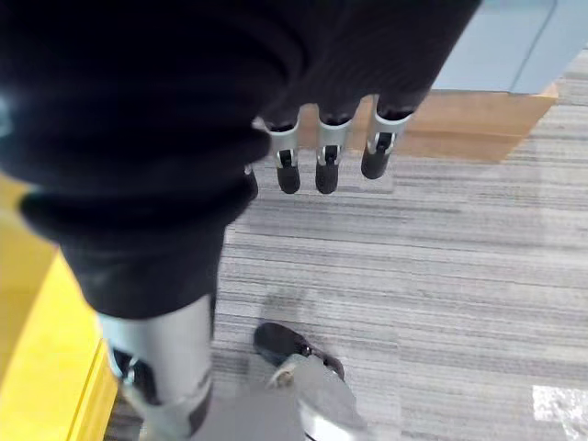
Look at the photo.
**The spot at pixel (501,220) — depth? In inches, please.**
24.5

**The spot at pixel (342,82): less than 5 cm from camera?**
No

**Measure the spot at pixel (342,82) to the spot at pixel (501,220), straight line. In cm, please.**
70.2

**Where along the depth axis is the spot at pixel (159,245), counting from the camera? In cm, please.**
6.1

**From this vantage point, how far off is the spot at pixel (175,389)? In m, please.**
0.086

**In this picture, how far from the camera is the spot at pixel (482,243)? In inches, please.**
23.9

